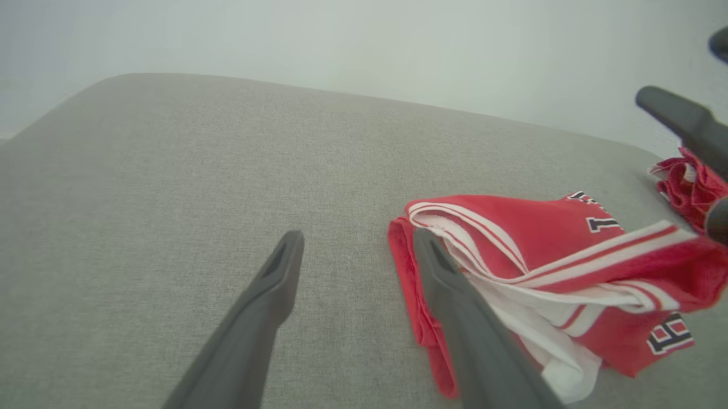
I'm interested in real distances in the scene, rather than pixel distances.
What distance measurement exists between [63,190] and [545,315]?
35.5 centimetres

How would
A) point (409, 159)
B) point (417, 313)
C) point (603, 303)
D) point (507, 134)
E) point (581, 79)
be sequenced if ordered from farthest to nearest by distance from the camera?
point (581, 79), point (507, 134), point (409, 159), point (417, 313), point (603, 303)

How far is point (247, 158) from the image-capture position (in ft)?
0.872

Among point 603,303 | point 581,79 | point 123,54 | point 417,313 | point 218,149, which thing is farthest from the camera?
point 581,79

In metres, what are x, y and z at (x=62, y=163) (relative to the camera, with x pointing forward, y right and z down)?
(0.228, -0.264, -0.047)

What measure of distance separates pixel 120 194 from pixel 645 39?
953mm

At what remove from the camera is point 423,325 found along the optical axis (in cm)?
18.0

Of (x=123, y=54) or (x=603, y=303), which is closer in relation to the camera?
(x=603, y=303)

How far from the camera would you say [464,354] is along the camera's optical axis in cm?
6.5

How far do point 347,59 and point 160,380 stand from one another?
600 millimetres

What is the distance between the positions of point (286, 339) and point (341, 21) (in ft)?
1.873

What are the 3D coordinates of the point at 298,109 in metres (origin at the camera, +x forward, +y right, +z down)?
(0.350, -0.084, -0.137)

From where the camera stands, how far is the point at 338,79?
59.9 cm

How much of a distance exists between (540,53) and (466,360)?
0.735 metres

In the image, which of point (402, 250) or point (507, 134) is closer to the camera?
point (402, 250)

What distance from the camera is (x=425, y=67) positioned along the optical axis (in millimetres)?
590

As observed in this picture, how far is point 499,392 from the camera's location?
0.177ft

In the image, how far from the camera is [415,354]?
0.180 m

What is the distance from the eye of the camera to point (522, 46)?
0.567 metres

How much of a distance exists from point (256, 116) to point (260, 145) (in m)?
0.061

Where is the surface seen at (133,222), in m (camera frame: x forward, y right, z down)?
(0.199, -0.170, 0.004)

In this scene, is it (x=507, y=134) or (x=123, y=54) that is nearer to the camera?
(x=507, y=134)

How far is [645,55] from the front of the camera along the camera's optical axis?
1.924 feet
